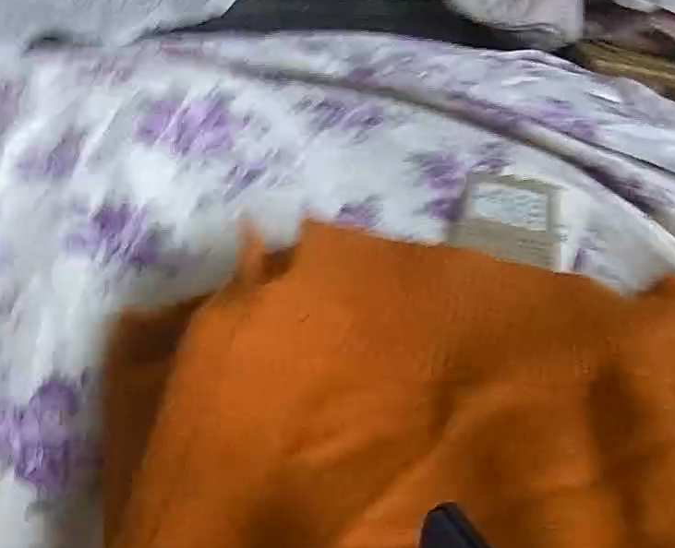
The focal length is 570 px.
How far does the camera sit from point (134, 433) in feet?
0.528

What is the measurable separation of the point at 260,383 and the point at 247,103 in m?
0.209

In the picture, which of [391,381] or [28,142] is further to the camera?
[28,142]

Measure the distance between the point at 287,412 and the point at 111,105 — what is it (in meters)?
0.233

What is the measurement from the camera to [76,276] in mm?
210

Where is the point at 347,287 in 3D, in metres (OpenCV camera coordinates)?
(0.004, 0.005, 0.197)

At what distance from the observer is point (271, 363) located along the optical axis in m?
0.175

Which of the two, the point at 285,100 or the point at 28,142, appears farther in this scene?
the point at 285,100

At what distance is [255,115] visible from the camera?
0.317m

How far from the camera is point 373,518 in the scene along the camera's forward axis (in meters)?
0.148

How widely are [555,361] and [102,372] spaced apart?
0.528 ft

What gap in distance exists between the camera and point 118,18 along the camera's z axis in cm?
44.9

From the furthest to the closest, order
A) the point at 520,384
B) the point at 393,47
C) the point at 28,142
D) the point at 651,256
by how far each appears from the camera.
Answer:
the point at 393,47 → the point at 28,142 → the point at 651,256 → the point at 520,384

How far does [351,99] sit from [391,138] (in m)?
0.050

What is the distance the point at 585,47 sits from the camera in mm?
443

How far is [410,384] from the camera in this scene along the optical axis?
0.601ft

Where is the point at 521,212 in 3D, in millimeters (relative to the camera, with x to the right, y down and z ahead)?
(90, -31, 264)
